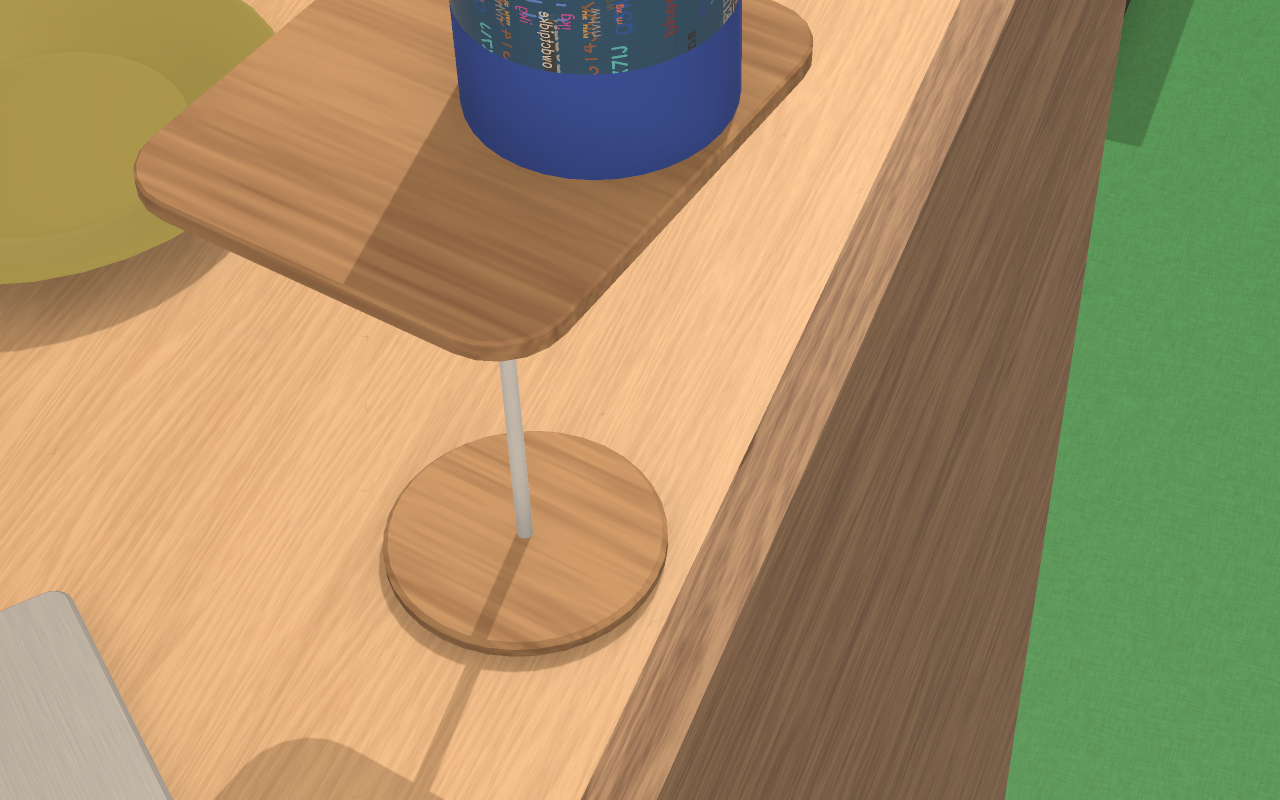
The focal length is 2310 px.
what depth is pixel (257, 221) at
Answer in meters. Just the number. 0.68
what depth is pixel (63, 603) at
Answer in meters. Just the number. 0.85
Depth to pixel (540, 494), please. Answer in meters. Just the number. 0.88
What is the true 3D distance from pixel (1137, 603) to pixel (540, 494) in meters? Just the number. 1.20
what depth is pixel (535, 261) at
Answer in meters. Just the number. 0.67
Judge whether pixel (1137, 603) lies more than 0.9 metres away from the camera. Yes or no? Yes
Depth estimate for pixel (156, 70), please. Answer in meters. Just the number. 1.08
